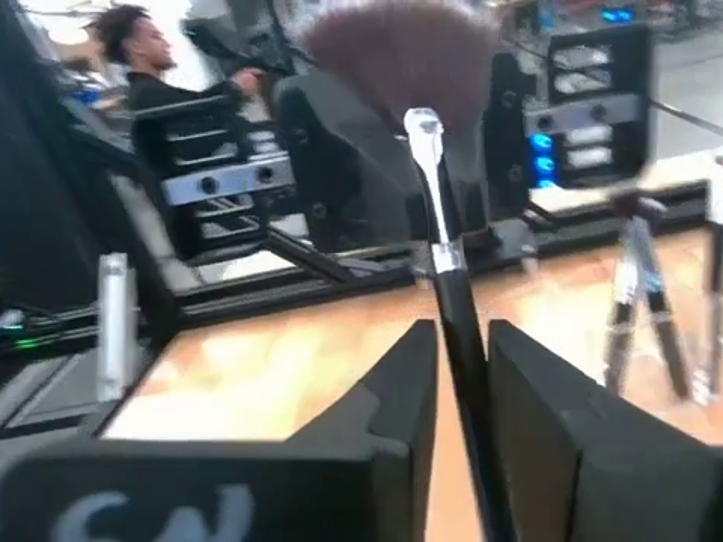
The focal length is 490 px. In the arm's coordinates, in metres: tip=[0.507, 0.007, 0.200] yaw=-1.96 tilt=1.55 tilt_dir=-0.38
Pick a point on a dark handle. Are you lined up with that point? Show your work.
Dark handle: pixel (461, 354)
Going straight down, the gripper lands at: (462, 355)
Offset right in the picture ≈ 0.000 m
Offset up in the picture ≈ -0.006 m
Picture right, in the arm's axes = (cos(yaw), sin(yaw)) = (cos(-1.96), sin(-1.96)) = (-0.379, -0.925)
Picture up, in the arm's axes = (-sin(yaw), cos(yaw)) = (0.925, -0.379)
Move = offset right × picture right + offset up × picture up = 0.000 × (-0.379, -0.925) + (-0.006) × (0.925, -0.379) = (-0.006, 0.002) m
Goal = tip + move = (0.507, 0.007) + (-0.006, 0.002) = (0.501, 0.009) m
Length of the move = √((-0.006)² + 0.002²) = 0.006 m
Lined up (within 0.02 m)? 0.006 < 0.02, so yes
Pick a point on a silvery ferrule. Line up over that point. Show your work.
Silvery ferrule: pixel (424, 136)
Going straight down, the gripper lands at: (462, 355)
Offset right in the picture ≈ 0.002 m
Offset up in the picture ≈ 0.025 m
Picture right, in the arm's axes = (cos(yaw), sin(yaw)) = (cos(-1.96), sin(-1.96)) = (-0.379, -0.925)
Picture up, in the arm's axes = (-sin(yaw), cos(yaw)) = (0.925, -0.379)
Move = offset right × picture right + offset up × picture up = 0.002 × (-0.379, -0.925) + 0.025 × (0.925, -0.379) = (0.022, -0.011) m
Goal = tip + move = (0.507, 0.007) + (0.022, -0.011) = (0.529, -0.004) m
Length of the move = √(0.022² + (-0.011)²) = 0.025 m
Already lined up (within 0.02 m)? 0.025 ≥ 0.02, so no
